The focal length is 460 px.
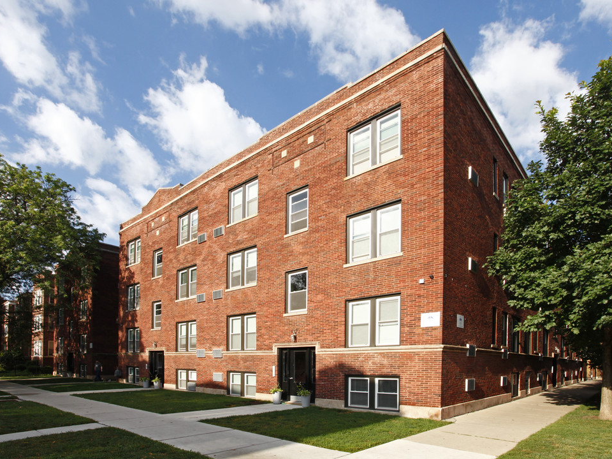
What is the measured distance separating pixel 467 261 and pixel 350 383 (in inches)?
222

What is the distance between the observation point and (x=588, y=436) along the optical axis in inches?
413

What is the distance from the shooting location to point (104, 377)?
33217 mm

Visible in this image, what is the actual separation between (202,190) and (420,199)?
14216mm

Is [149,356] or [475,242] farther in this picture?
[149,356]

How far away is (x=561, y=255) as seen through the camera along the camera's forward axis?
14.3 metres

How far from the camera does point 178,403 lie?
1695 cm

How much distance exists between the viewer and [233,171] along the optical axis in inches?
888

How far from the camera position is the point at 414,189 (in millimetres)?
14360

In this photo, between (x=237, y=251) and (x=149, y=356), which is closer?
(x=237, y=251)

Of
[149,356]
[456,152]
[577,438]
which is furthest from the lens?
[149,356]

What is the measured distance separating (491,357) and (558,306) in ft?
10.8

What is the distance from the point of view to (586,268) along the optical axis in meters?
12.0

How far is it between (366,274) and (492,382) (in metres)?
6.48

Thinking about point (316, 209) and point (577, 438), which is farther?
point (316, 209)

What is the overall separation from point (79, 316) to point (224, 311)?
807 inches

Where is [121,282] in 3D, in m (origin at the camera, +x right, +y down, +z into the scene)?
(-13.17, 3.80, 32.59)

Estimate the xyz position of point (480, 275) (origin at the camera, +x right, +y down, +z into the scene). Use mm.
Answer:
(6205, 1622, 16267)

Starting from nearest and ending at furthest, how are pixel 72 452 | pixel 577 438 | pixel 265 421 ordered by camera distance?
pixel 72 452
pixel 577 438
pixel 265 421

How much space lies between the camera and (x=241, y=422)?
12242mm

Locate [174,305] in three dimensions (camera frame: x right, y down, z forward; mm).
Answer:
(-7427, 4316, 25890)

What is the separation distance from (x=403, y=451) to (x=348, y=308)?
6826mm

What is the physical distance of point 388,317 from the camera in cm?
1445
